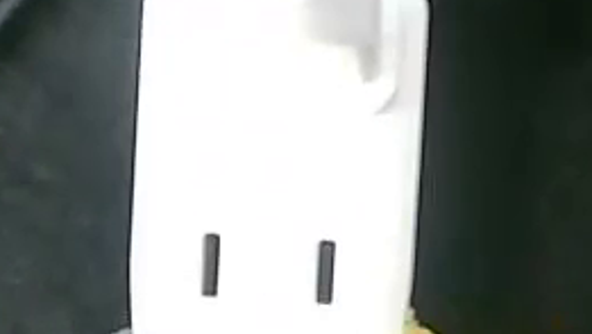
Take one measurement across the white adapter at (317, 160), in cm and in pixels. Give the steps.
Real span ≈ 3.2 cm
Opposite edges: (137, 152), (418, 166)
Span in the image = √((418 − 137)² + (166 − 152)²) = 281 px
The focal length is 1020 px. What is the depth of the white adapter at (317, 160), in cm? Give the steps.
Depth = focal length × real span / span in the image = 1020 × 3.2 / 281 = 11.6 cm
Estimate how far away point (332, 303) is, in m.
0.11
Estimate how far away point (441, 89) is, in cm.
13.6
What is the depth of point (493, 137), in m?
0.14
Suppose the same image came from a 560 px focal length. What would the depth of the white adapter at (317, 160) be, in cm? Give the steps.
Depth = focal length × real span / span in the image = 560 × 3.2 / 281 = 6.4 cm
